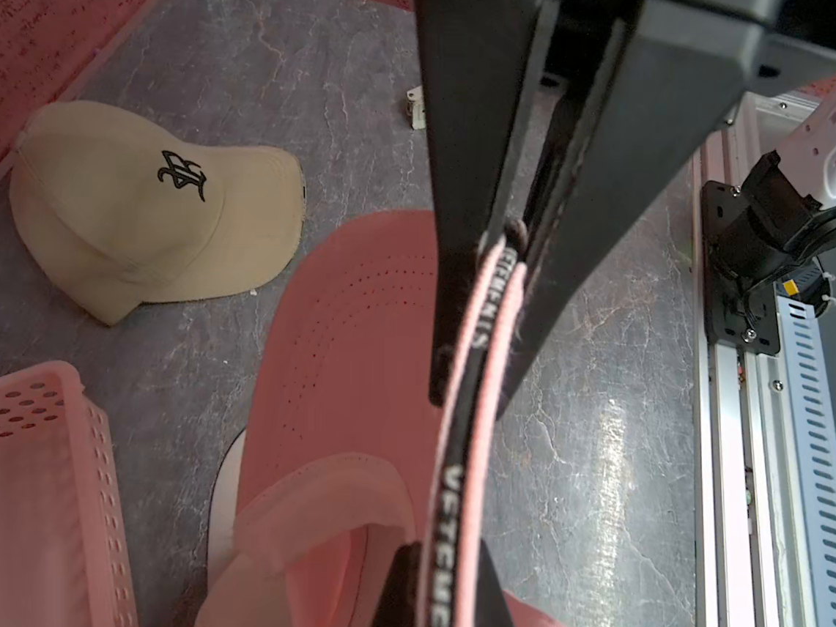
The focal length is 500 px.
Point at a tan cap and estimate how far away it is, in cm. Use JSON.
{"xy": [152, 210], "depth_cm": 41.4}
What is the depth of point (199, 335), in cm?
43.9
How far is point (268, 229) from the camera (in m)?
0.47
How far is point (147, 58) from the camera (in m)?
0.59
